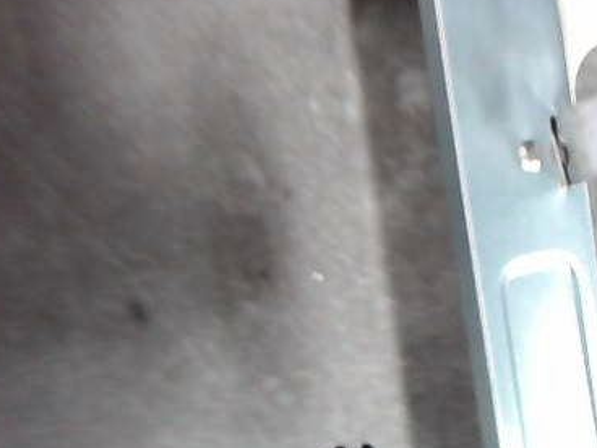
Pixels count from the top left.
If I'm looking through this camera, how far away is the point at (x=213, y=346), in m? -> 0.162 m
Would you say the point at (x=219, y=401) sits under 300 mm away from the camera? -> yes
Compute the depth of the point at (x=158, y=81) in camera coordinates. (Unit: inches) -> 6.5 in
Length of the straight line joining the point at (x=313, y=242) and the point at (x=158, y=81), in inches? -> 1.9 in
